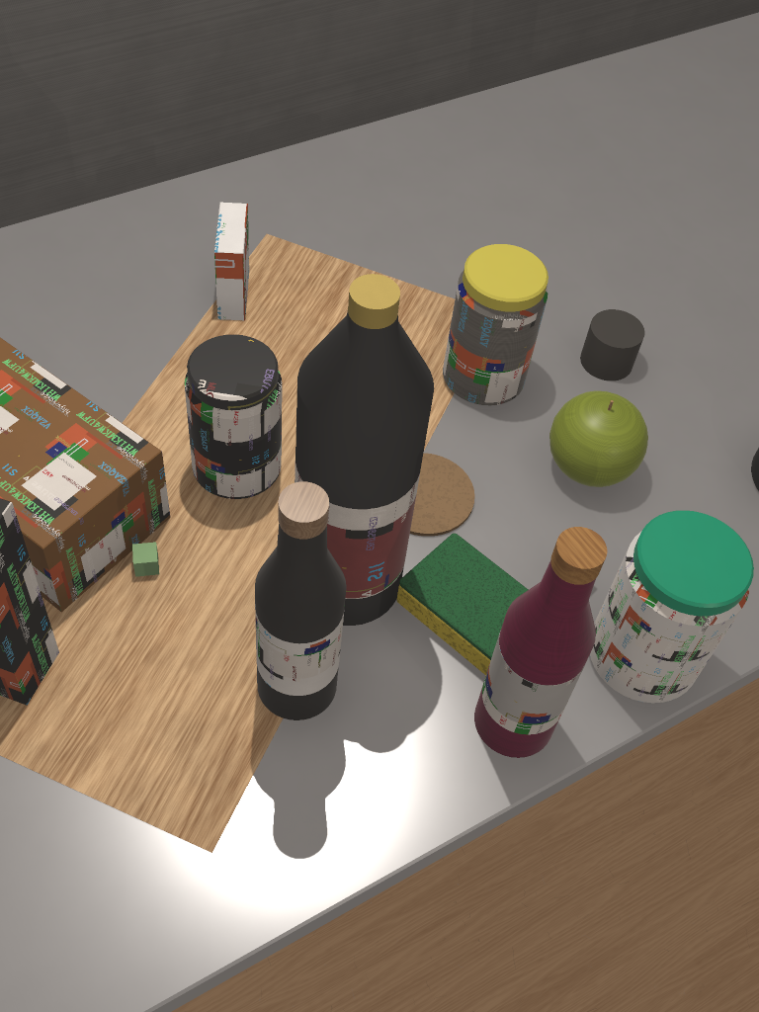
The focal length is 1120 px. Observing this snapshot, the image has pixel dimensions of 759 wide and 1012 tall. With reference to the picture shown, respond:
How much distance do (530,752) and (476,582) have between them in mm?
137

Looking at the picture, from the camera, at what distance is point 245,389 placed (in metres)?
0.845

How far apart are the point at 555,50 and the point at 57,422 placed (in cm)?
87.7

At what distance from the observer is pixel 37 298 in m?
1.064

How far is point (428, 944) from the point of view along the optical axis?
1.577m

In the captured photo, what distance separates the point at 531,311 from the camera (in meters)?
0.938

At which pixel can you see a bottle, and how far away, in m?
(299, 610), 0.708 m

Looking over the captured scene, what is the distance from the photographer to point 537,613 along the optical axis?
69.6 centimetres

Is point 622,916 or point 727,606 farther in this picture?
point 622,916

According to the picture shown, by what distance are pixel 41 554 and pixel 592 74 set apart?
938 mm

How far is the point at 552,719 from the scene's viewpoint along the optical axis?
0.781m

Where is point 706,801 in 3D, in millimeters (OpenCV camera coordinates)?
(508, 460, 1736)

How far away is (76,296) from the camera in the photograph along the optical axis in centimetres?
106.9

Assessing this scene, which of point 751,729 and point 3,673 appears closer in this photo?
point 3,673

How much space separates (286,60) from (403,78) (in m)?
0.167

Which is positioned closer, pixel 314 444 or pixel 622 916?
pixel 314 444

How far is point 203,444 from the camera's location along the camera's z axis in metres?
0.888

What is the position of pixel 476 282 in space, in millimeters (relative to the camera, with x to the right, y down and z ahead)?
(81, -186, 928)
